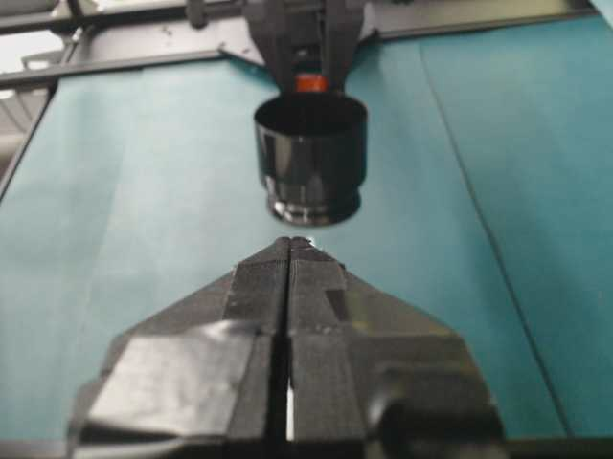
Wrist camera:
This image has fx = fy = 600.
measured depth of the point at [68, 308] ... 48 cm
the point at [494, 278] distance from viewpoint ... 47 cm
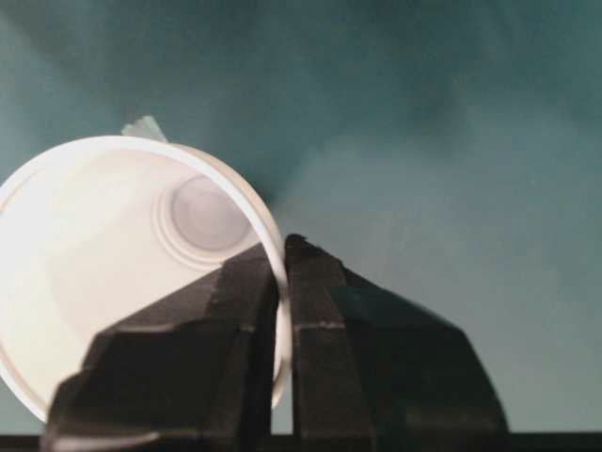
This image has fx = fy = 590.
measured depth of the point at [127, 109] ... 19 cm
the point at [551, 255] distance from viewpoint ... 20 cm
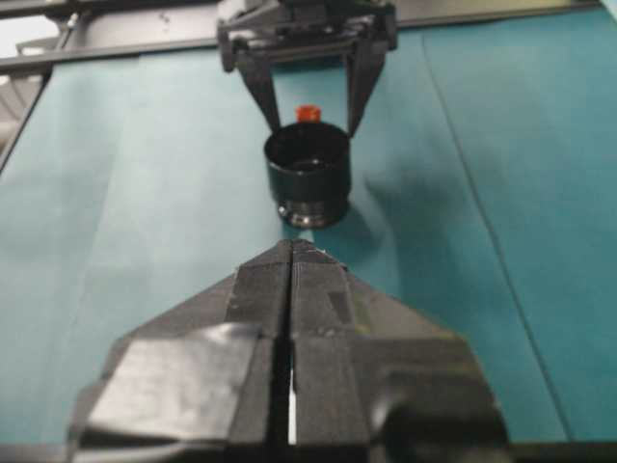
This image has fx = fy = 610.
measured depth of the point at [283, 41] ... 44 cm
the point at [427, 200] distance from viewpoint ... 53 cm
